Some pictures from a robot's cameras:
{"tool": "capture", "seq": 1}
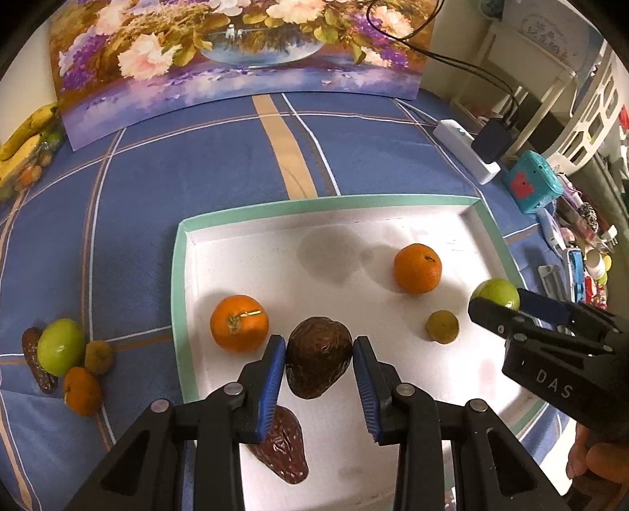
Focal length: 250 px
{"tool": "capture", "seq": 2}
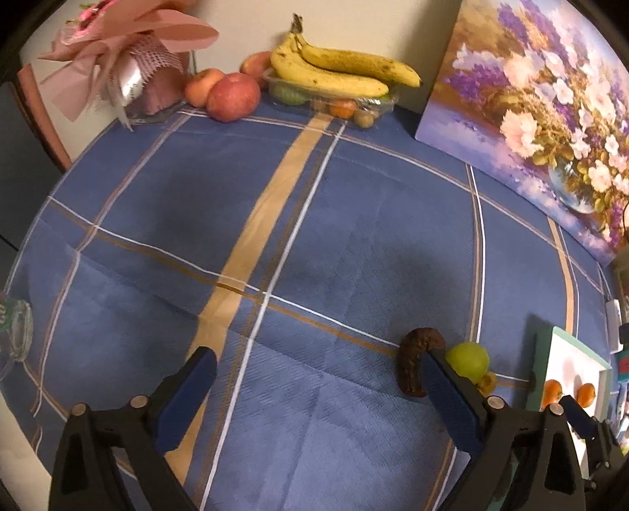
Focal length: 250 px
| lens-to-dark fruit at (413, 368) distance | 161 millimetres |
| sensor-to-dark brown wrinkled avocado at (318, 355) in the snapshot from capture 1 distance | 108 millimetres |
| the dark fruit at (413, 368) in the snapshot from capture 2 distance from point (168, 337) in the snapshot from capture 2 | 196 millimetres |
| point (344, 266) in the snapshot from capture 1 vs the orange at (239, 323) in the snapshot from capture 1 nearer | The orange at (239, 323) in the snapshot from capture 1 |
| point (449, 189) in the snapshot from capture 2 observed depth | 275 millimetres |
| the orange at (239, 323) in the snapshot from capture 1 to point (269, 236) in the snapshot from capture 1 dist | 81 millimetres |
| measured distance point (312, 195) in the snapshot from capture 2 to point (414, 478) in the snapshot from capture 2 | 283 millimetres |
